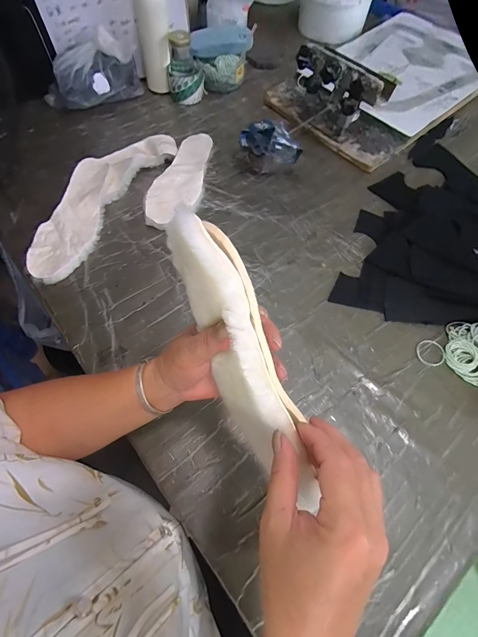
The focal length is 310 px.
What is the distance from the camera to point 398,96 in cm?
74.8

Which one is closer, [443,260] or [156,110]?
[443,260]

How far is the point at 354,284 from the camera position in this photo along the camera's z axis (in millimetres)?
535

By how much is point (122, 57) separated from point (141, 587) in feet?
3.005

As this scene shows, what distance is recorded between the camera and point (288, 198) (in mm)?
626

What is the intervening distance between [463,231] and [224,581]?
25.23 inches

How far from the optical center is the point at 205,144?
2.191ft

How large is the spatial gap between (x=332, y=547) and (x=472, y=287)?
48.8cm

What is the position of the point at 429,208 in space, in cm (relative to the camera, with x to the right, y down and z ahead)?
(35.8, -20.6, 59.3)

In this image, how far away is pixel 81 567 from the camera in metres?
0.218

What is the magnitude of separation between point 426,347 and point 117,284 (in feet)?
1.655

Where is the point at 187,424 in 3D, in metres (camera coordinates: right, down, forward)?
(-0.070, 0.146, 0.421)

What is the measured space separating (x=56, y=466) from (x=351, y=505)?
0.800ft

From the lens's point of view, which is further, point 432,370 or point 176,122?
point 176,122

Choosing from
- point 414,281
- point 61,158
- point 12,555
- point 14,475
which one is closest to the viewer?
point 12,555

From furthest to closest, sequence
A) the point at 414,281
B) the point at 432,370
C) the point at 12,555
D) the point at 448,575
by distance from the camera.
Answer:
the point at 414,281 → the point at 432,370 → the point at 448,575 → the point at 12,555

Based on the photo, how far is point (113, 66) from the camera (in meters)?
0.719

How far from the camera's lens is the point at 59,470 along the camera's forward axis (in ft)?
0.871

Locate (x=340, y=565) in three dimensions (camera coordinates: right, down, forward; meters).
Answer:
(0.055, 0.134, 0.166)

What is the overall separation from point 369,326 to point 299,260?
0.168 meters

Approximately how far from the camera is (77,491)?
263 mm

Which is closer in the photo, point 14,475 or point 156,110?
point 14,475

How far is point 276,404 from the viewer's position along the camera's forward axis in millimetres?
235
